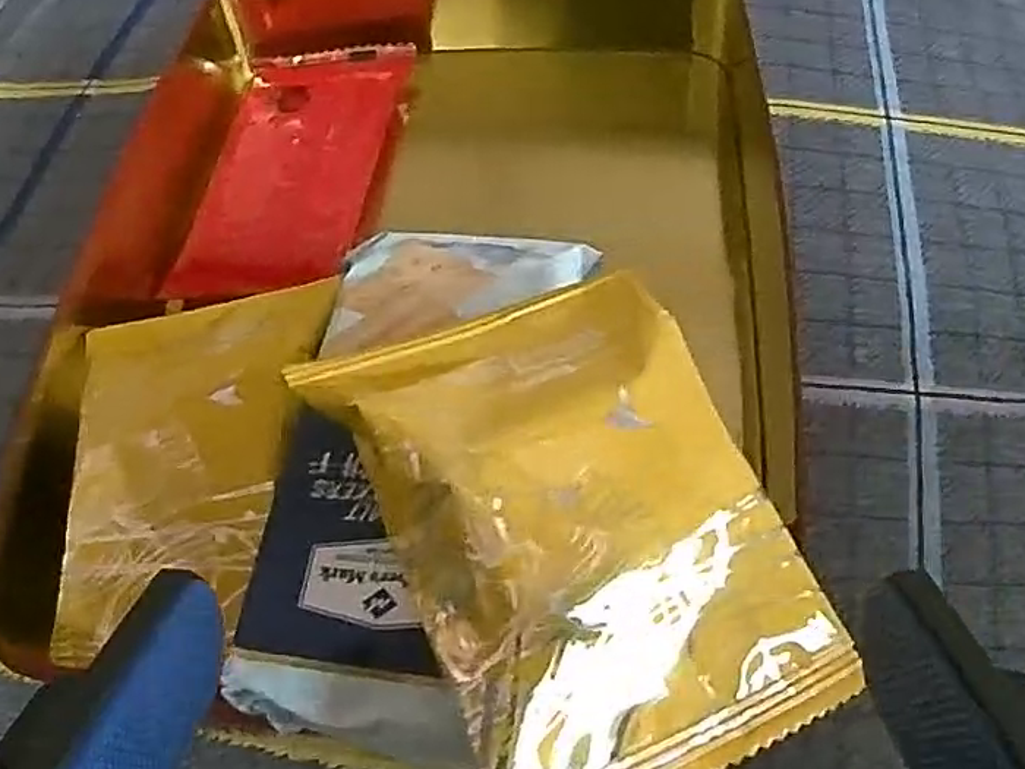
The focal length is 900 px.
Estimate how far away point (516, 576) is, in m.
0.131
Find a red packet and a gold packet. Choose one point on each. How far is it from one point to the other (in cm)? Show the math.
Red packet: pixel (290, 189), depth ~ 26.8 cm
Gold packet: pixel (623, 611), depth ~ 13.2 cm
Gap in the image plane ~ 12.5 cm
Depth gap = 26.8 - 13.2 = 13.6 cm
Straight-line distance = sqrt(gap in the image plane**2 + depth gap**2) = sqrt(12.5**2 + 13.6**2) = 18.5 cm
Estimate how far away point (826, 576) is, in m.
0.208
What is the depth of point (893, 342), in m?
0.243
